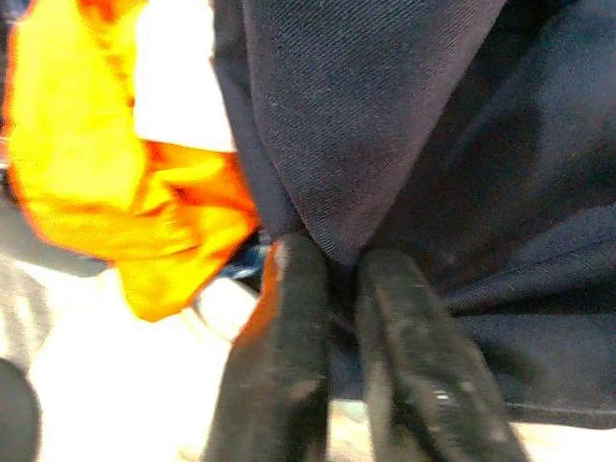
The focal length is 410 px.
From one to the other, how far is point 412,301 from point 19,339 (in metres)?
0.91

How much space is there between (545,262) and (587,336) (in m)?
0.02

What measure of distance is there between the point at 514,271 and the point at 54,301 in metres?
0.88

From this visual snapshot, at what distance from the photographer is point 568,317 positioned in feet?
0.30

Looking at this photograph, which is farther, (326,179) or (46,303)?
(46,303)

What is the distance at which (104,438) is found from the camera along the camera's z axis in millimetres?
669

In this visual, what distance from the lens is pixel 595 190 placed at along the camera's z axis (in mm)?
96

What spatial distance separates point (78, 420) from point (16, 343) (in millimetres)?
203

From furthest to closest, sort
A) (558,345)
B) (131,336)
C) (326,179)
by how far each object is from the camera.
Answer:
1. (131,336)
2. (558,345)
3. (326,179)

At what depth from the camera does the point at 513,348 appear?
0.09 m

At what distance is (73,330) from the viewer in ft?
2.44

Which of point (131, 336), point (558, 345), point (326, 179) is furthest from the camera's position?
point (131, 336)

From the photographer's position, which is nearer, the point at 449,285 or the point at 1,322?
the point at 449,285

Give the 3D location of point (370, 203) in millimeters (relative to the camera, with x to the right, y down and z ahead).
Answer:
(12, -5, 77)

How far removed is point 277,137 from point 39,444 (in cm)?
84.2

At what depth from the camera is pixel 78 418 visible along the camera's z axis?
0.68 metres

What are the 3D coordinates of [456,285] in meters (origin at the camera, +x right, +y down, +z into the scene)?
(0.036, 0.013, 0.096)

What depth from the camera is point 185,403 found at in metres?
0.68

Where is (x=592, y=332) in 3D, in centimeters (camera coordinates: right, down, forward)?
(6.6, 2.3, 9.2)

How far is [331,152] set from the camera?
0.07 meters

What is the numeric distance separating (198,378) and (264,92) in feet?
2.32

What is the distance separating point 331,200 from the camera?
72mm
